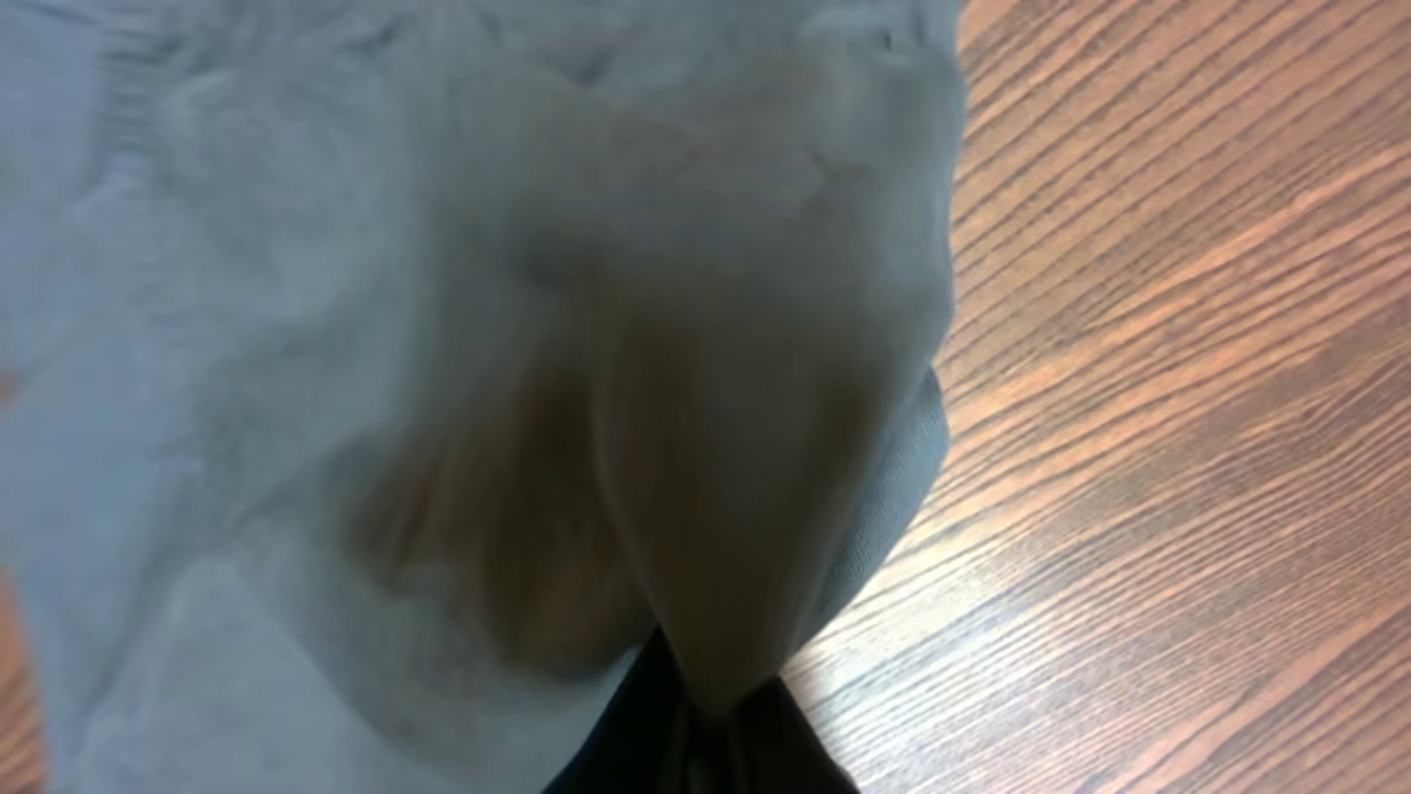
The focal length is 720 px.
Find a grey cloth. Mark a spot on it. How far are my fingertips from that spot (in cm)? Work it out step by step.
Where the fingertips would meet: pixel (701, 652), depth ≈ 9.5 cm
Grey cloth: pixel (477, 265), depth ≈ 24.0 cm
Forward = object depth - fingertip depth = 24.0 - 9.5 = 14.5 cm
Right of the fingertips ≈ -7.7 cm
Down from the fingertips ≈ -7.8 cm
Straight-line distance = √(forward² + right² + down²) = √(14.5² + (-7.7)² + (-7.8)²) = 18.2 cm
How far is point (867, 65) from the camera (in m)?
0.235
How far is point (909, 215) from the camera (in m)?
0.245
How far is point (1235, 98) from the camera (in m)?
0.245
